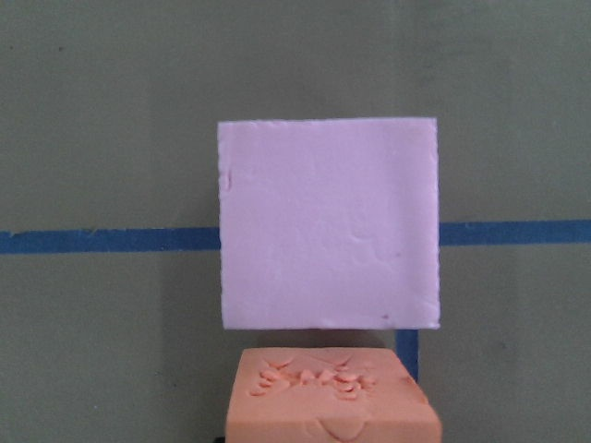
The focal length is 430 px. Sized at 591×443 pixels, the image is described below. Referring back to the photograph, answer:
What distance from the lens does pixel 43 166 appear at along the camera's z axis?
0.18 meters

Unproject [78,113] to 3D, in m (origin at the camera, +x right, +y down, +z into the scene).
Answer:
(-0.090, -0.045, 0.177)

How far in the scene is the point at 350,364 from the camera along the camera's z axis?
5.50 inches

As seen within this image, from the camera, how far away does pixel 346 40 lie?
0.577ft

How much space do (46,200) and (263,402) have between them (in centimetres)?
12.6

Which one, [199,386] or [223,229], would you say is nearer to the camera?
[223,229]

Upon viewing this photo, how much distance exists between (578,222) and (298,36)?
140 millimetres

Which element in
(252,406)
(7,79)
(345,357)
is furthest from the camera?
(7,79)

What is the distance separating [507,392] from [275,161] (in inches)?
5.62

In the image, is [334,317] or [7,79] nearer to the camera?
[334,317]

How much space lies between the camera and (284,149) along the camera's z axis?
120mm

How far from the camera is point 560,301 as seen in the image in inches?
7.05

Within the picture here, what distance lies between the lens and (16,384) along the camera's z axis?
17.9 centimetres

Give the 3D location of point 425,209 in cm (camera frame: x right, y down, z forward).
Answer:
(3.6, -0.4, 12.0)

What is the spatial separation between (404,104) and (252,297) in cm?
10.6

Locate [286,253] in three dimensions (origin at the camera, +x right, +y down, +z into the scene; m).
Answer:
(-0.002, 0.008, 0.120)

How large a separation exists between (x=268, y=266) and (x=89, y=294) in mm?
99

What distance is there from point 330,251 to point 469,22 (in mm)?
123

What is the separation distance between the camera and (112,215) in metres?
0.18

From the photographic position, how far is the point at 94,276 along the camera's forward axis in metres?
0.18

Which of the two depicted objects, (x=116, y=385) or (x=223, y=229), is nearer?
(x=223, y=229)

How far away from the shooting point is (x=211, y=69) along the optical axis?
0.18m

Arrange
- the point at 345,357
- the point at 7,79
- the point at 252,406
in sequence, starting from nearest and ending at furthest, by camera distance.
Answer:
the point at 252,406 → the point at 345,357 → the point at 7,79
